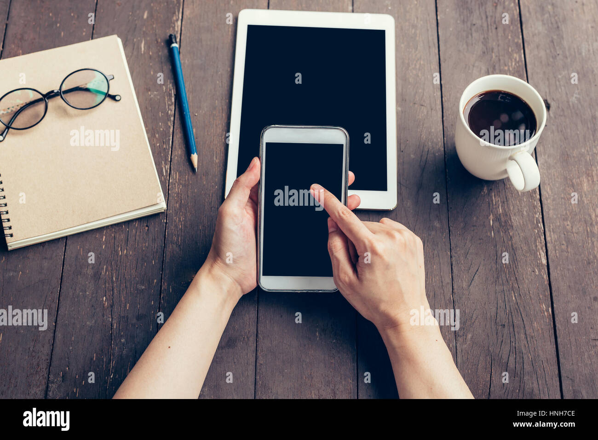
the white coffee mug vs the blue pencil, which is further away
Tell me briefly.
The blue pencil is the more distant one.
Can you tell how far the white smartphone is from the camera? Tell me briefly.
Roughly 49.6cm.
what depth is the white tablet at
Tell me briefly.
Around 53.8cm.
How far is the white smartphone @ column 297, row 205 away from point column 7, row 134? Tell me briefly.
28.8cm or so.
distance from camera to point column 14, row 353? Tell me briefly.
About 49.5cm from the camera.
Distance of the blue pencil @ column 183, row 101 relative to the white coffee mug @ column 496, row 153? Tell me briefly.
Around 30.0cm.
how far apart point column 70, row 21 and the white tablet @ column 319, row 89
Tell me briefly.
Somewhere around 27.2cm.
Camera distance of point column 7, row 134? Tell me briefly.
Estimated at 52.1cm.
